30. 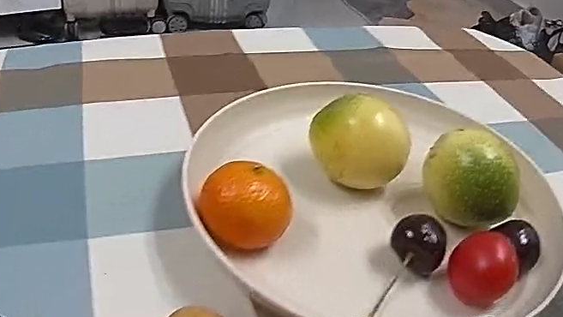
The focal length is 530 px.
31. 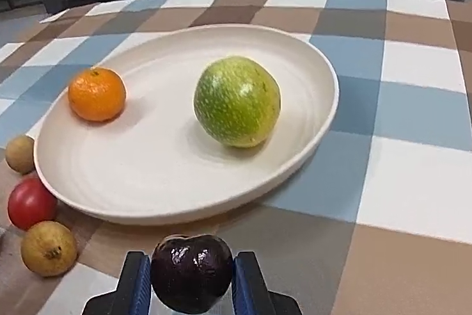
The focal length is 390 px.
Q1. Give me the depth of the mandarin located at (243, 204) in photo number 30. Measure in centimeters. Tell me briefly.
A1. Approximately 25.0 centimetres.

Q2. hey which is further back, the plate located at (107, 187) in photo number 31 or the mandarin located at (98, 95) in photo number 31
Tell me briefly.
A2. The mandarin, I'd say.

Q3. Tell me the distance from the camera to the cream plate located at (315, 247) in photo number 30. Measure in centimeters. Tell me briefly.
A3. Estimated at 27.7 centimetres.

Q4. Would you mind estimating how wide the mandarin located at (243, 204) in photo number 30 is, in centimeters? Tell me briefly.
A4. Probably around 4.6 centimetres.

